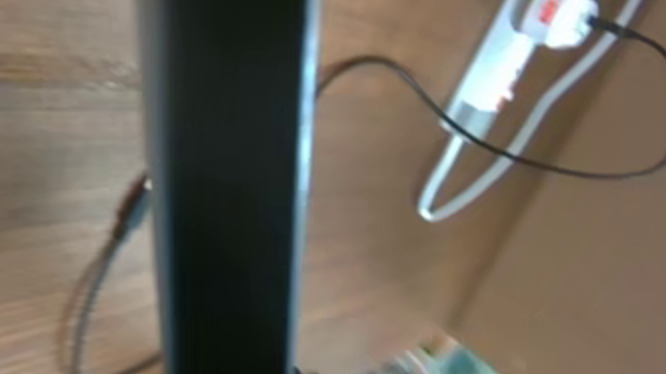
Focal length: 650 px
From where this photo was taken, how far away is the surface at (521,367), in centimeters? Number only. 101.6
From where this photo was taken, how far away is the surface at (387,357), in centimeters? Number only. 87.5
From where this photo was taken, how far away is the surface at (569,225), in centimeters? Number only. 96.5
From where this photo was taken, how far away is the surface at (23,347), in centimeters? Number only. 33.9
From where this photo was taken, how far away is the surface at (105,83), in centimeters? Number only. 28.4
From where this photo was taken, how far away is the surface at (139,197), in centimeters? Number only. 34.3
